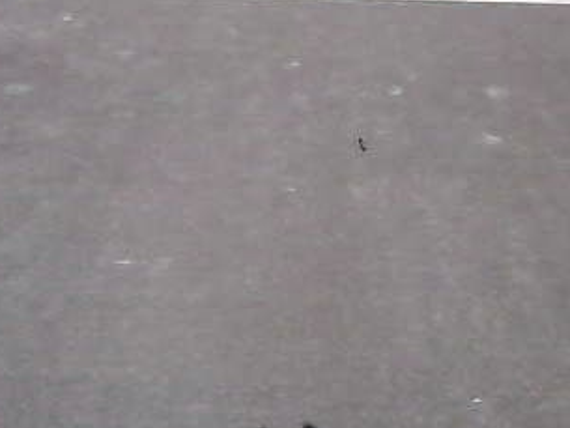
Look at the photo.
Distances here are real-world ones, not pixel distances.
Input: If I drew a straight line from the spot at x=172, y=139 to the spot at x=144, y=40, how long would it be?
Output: About 16.5 centimetres.
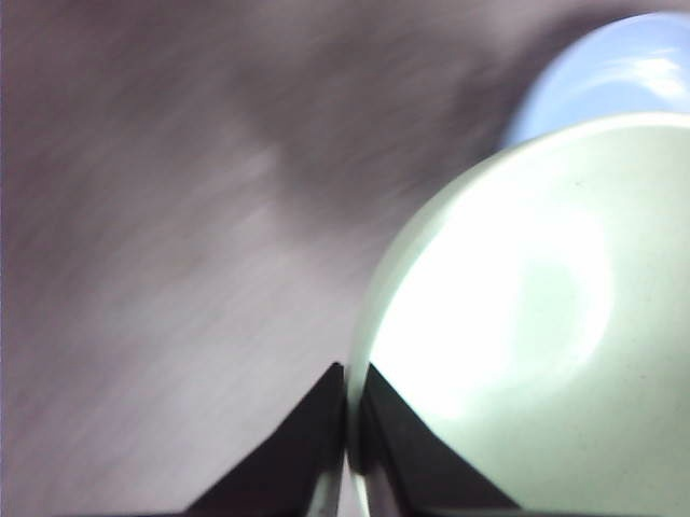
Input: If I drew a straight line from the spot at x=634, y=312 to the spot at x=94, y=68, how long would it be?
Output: About 23.2 centimetres.
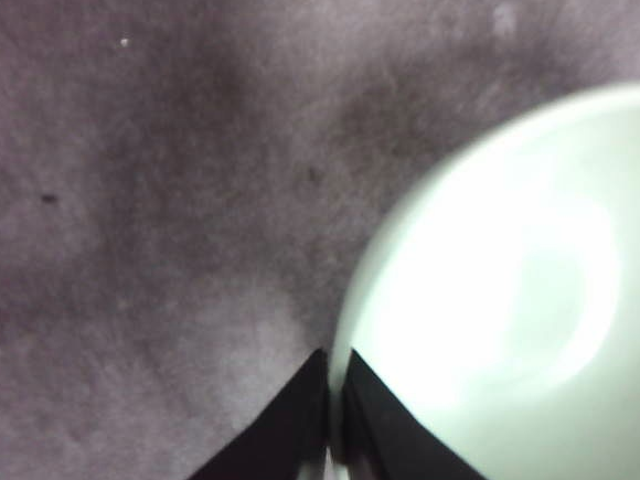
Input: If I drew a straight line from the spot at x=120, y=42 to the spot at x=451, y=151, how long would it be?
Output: About 10.7 centimetres.
